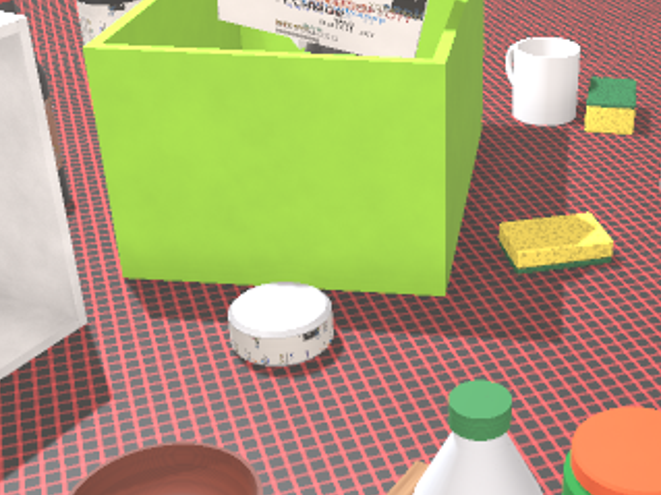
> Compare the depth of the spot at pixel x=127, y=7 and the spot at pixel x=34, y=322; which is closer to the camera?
spot at pixel x=34, y=322
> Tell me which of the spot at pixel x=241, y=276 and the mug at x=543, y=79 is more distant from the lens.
mug at x=543, y=79
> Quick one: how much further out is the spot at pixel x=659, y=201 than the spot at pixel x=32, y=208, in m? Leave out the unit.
0.192
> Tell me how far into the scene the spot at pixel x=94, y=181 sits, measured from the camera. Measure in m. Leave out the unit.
1.217
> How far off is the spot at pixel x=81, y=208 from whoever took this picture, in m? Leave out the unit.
1.160
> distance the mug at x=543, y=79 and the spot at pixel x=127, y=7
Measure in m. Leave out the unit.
0.494
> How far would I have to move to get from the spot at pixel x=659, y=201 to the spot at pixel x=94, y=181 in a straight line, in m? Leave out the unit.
0.615
